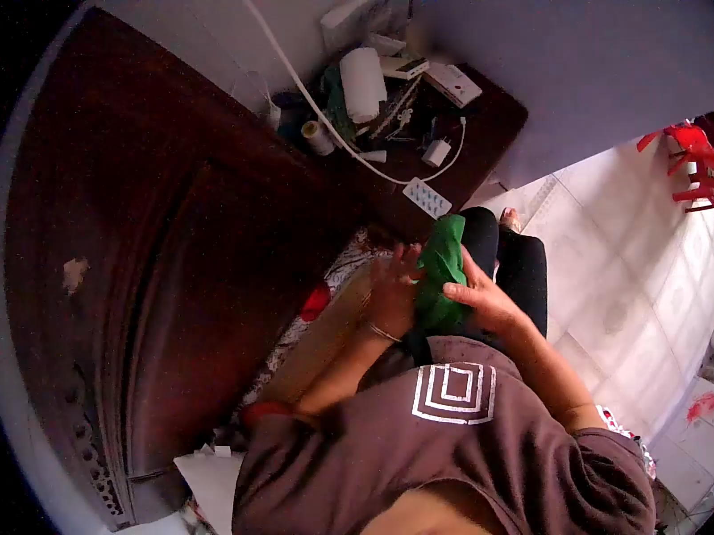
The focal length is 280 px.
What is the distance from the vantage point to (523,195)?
0.998 m

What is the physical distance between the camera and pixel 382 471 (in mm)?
188

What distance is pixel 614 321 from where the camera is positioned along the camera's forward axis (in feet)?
3.218

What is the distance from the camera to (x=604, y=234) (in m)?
0.952

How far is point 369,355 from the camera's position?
1.201ft

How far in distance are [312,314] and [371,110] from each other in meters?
0.439

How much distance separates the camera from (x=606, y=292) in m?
0.986

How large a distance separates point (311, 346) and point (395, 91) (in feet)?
1.880

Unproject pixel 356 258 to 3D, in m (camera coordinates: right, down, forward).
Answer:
(-0.002, -0.019, 0.592)

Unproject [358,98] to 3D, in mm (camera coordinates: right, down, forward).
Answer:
(-8, -291, 411)

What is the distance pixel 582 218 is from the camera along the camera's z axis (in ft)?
3.192

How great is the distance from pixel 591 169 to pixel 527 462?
1409 millimetres

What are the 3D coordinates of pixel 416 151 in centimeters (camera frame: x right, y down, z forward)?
(12.0, -24.9, 54.0)

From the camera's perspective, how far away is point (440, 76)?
0.483 meters

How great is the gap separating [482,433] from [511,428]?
0.098ft

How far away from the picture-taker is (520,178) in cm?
100.0

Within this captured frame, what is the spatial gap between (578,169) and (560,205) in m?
0.226
